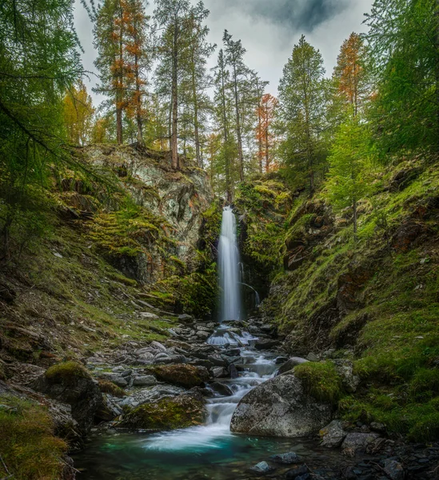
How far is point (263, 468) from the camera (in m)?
4.133
